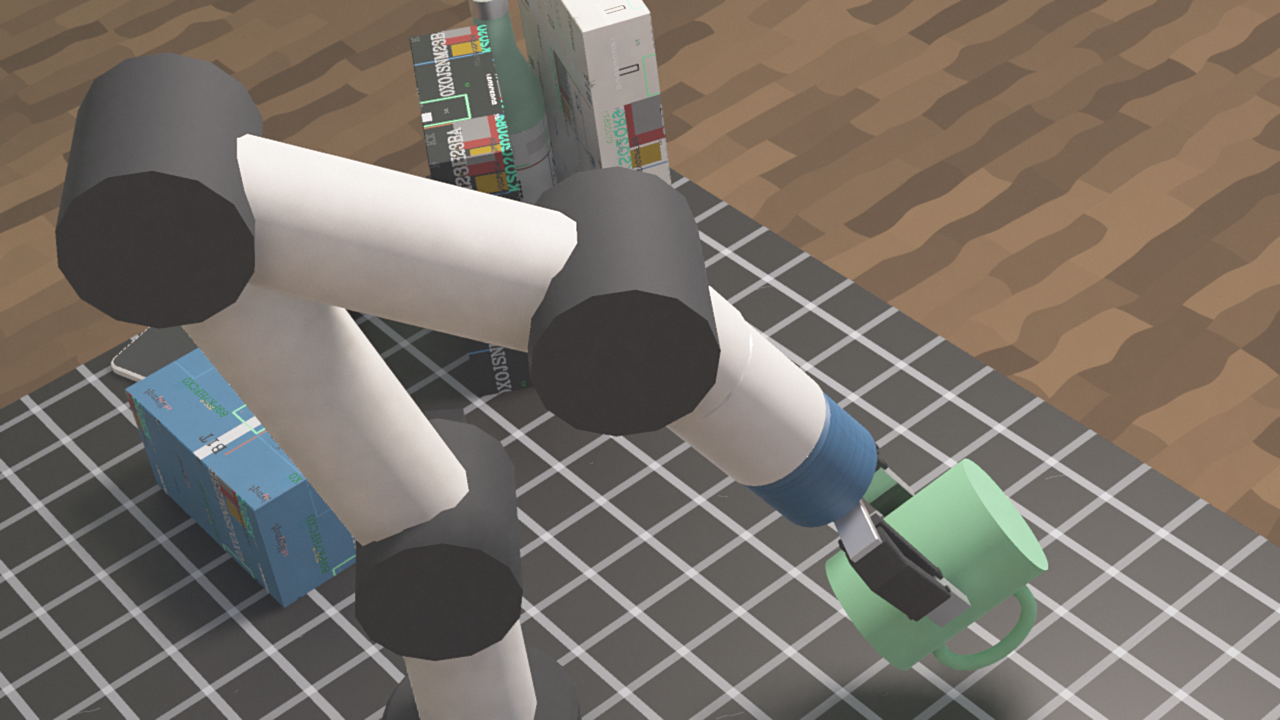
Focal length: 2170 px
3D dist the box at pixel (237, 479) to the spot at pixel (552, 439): 26 cm
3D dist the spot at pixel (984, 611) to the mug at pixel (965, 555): 5 cm
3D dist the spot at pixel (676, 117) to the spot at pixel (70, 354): 98 cm
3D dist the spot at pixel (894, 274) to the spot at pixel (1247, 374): 50 cm
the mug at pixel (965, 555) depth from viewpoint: 131 cm
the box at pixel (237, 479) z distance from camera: 150 cm
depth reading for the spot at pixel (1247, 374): 279 cm
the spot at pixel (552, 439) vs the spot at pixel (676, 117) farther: The spot at pixel (676, 117)
